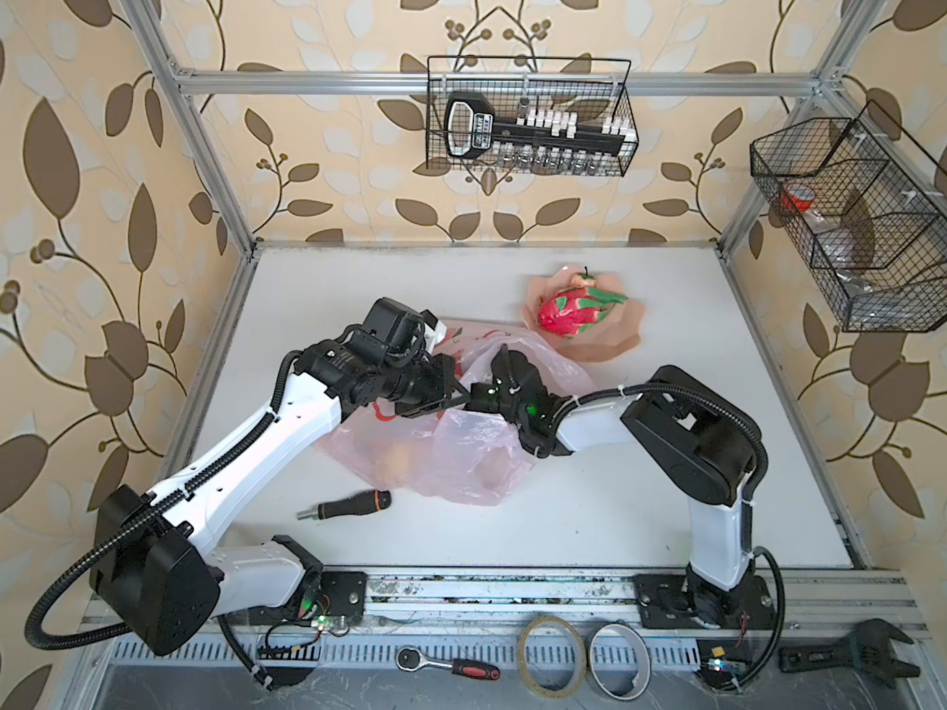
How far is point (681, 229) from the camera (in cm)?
123.1
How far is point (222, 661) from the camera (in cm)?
71.5
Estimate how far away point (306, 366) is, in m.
0.55
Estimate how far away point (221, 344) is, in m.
1.09
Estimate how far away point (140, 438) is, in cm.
87.7
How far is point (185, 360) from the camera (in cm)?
98.3
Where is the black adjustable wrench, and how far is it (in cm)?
(865, 649), 70.7 cm
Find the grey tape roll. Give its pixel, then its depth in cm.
(646, 659), 71.0 cm
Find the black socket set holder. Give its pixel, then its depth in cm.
(474, 128), 85.6 cm
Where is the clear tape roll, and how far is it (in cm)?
(579, 639), 68.4 cm
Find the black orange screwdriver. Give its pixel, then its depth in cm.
(375, 501), 81.9 cm
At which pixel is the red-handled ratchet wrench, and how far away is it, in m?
(408, 659), 0.695 m
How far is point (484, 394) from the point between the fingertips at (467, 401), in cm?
5.8
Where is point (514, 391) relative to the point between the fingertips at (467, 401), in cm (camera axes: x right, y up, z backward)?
6.6, 2.1, 3.6
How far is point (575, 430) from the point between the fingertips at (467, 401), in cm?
16.4
